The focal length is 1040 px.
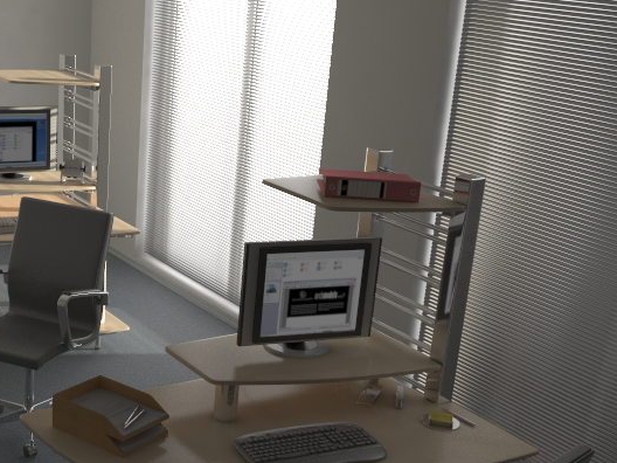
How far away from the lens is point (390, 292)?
398 cm

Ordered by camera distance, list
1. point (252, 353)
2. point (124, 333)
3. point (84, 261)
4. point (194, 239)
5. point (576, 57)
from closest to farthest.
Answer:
1. point (252, 353)
2. point (576, 57)
3. point (84, 261)
4. point (124, 333)
5. point (194, 239)

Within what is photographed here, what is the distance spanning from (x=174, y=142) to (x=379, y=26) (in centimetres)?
219

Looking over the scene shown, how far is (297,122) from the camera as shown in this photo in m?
5.86

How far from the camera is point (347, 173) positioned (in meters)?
3.71

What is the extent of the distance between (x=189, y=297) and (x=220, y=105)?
4.18ft

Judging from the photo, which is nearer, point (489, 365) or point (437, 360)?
point (437, 360)

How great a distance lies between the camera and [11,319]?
189 inches

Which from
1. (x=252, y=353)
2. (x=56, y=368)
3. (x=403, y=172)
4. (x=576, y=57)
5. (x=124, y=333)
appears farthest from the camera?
(x=124, y=333)

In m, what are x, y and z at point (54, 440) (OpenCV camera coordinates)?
(-0.81, 0.66, 3.21)

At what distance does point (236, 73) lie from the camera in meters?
6.48

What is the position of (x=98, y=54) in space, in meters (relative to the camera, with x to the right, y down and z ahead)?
(-1.53, -1.29, 7.55)

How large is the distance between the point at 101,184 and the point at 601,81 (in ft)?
9.34

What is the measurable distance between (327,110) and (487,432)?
7.78ft

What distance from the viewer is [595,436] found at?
4.41m

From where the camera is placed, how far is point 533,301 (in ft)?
15.1

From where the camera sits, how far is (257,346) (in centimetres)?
373

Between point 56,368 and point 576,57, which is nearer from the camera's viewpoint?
point 576,57

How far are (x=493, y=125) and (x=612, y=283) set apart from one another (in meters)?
0.89

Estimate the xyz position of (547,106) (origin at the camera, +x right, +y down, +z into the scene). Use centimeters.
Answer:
(99, -51, 447)

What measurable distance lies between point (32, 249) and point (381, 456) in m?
2.22

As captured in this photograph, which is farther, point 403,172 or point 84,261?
point 403,172

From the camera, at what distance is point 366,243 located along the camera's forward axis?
369 centimetres
